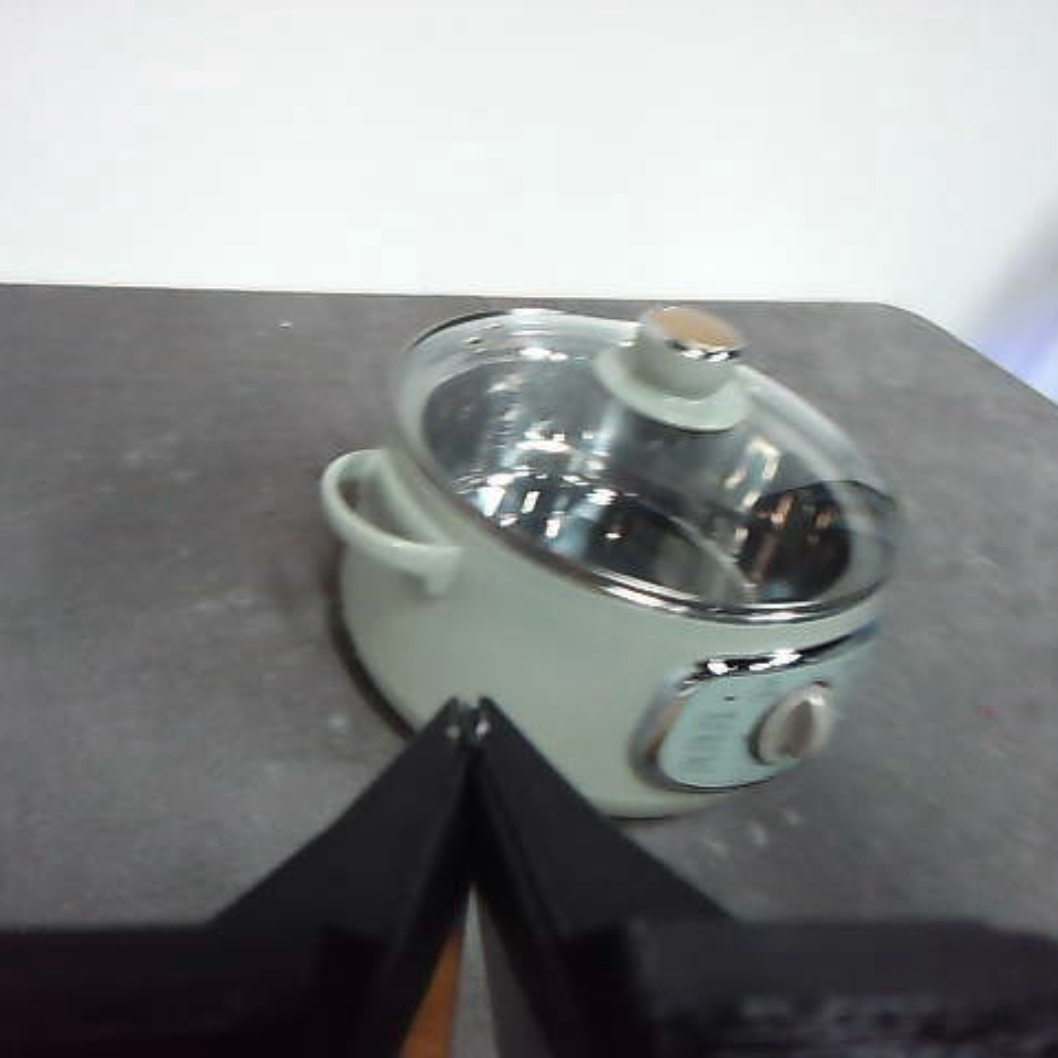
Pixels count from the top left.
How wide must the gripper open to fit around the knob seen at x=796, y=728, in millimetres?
Something like 34 mm.
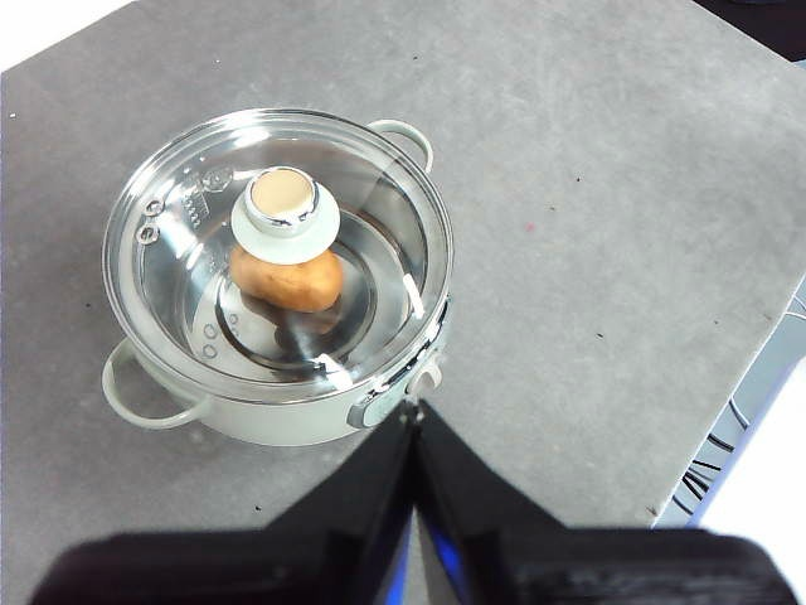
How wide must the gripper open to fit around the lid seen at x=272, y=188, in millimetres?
Something like 238 mm.
